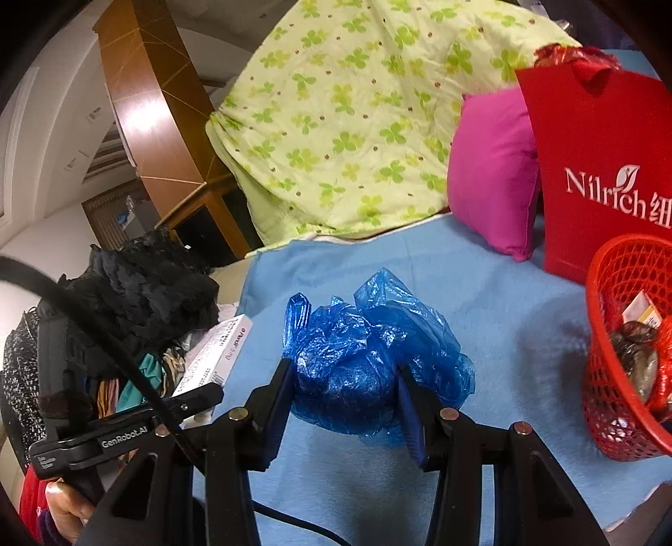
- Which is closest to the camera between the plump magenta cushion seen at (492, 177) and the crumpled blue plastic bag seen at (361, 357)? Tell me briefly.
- The crumpled blue plastic bag is nearer.
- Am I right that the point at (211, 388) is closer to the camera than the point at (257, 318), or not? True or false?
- True
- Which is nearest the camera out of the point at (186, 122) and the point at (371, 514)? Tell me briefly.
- The point at (371, 514) is closer to the camera.
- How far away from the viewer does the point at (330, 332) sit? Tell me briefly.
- It's about 120 millimetres away.
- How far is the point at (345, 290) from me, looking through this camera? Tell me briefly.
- 587 millimetres from the camera.
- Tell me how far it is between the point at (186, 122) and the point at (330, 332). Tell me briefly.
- Around 1287 millimetres.
